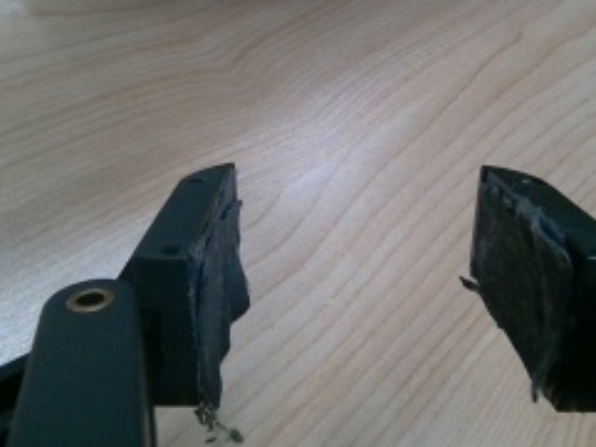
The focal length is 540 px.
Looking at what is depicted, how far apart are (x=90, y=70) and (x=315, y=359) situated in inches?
4.40

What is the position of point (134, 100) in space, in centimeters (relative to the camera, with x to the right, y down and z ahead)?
(-5.1, -3.9, 16.7)

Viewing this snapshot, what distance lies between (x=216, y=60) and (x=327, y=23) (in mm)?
52

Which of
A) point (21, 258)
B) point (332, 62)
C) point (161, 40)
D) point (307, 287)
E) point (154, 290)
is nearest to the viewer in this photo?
point (154, 290)

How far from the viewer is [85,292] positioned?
7.2 centimetres

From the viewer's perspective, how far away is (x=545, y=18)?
0.258m

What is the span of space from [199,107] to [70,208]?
5.2 cm

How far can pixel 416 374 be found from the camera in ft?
0.523

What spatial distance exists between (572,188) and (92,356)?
20.4 centimetres

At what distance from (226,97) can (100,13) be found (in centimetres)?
5.0

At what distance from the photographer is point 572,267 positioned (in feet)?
0.242

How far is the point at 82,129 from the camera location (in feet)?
0.517

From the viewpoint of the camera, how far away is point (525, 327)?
8.8 centimetres

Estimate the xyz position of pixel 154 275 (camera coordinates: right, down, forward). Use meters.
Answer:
(-0.020, 0.007, 0.075)

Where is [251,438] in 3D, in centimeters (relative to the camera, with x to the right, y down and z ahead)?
(-1.2, 5.4, 13.8)

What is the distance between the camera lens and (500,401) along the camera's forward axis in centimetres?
16.4

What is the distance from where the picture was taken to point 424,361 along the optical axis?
0.530ft

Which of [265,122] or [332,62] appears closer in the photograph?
[265,122]

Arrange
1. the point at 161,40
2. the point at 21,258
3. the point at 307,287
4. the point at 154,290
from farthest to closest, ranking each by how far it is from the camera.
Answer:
the point at 161,40 > the point at 307,287 > the point at 21,258 > the point at 154,290

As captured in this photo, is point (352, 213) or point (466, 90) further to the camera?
point (466, 90)

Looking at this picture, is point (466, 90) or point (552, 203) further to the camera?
point (466, 90)

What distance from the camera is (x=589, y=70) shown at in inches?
9.89

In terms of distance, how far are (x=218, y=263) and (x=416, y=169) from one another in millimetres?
118
